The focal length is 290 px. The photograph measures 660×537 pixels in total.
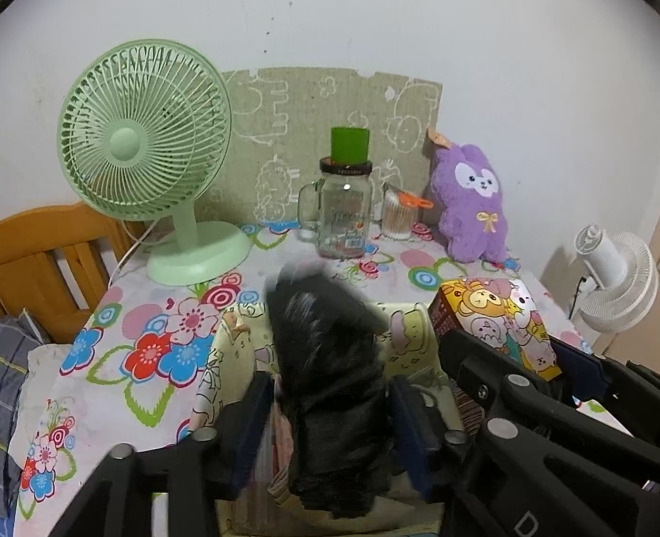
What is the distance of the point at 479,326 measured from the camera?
10.2 centimetres

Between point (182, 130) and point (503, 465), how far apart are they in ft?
1.039

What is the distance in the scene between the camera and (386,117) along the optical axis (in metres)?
0.452

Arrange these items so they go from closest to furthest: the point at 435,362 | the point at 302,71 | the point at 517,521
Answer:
the point at 517,521 → the point at 435,362 → the point at 302,71

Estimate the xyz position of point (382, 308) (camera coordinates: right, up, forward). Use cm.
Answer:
(3.5, -2.7, 19.5)

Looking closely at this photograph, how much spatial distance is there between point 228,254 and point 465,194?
377 millimetres

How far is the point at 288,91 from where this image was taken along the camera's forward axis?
41.3 cm

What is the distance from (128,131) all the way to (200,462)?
28.9cm

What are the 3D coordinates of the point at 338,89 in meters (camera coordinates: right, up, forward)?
(0.014, 0.297, 0.421)

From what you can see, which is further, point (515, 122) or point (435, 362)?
point (515, 122)

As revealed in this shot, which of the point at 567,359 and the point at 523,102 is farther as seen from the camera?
the point at 523,102

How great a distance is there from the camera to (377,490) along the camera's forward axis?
78mm

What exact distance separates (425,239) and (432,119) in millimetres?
223

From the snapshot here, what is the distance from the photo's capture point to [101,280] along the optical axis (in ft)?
1.672

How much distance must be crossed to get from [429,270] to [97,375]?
0.456m

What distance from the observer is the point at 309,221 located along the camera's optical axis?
1.711ft

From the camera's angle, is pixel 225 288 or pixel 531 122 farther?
pixel 531 122

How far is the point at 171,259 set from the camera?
0.386 metres

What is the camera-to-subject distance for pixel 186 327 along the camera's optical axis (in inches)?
11.92

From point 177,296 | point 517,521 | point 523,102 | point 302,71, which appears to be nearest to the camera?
point 517,521

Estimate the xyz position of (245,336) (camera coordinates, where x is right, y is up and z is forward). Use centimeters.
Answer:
(-5.9, -4.6, 19.3)

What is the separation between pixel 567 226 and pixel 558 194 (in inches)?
4.72

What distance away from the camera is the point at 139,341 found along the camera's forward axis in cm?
27.9
